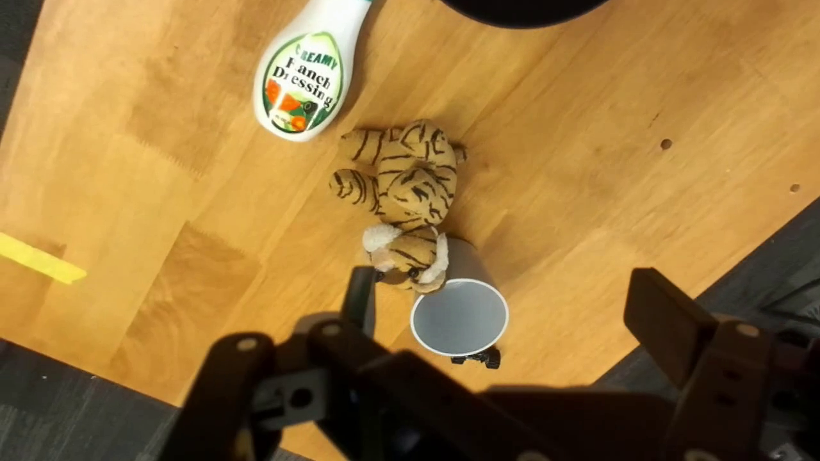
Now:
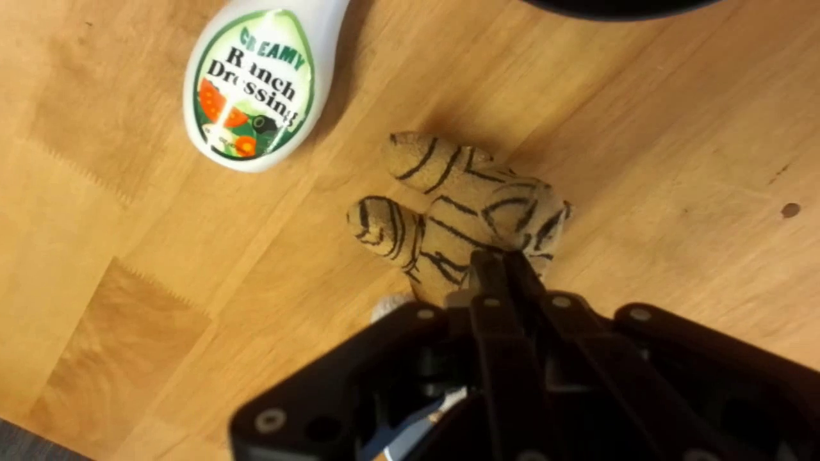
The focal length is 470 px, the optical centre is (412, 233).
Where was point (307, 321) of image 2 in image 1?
[335, 259]
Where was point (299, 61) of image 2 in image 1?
[334, 64]
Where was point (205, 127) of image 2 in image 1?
[270, 111]
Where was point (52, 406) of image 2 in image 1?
[129, 354]
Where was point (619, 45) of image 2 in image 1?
[539, 40]
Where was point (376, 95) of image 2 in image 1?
[379, 84]
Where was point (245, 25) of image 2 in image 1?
[298, 43]
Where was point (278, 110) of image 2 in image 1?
[320, 97]
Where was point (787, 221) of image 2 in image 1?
[665, 152]
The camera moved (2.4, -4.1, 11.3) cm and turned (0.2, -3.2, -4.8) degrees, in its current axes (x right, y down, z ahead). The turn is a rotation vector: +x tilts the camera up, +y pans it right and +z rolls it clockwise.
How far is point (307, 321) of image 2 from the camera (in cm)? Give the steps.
In image 1: (335, 259)
Lens distortion: small
With the camera's turn undone = (335, 259) rotated by (-0.2, 3.2, 4.8) degrees = (360, 255)
Disparity in y = 255 - 321 = -66 px
Pixels from centre = 255 - 233 = 22 px
Depth = (focal length × move down - pixels from centre × move ahead) / disparity = (470 × (-4.1) - 22 × 11.3) / (-66) = (-1927 - 248.6) / (-66) = -2175.6 / (-66) = 33.0 cm
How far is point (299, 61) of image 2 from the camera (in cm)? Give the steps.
In image 1: (334, 64)
Lens distortion: small
With the camera's turn undone = (334, 64) rotated by (-0.2, 3.2, 4.8) degrees = (375, 62)
Disparity in x = 375 - 299 = 76 px
Pixels from centre = 375 - 412 = -37 px
Depth = (focal length × move right - pixels from centre × move ahead) / disparity = (470 × 2.4 - (-37) × 11.3) / 76 = (1128 - (-418.1)) / 76 = 1546.1 / 76 = 20.3 cm
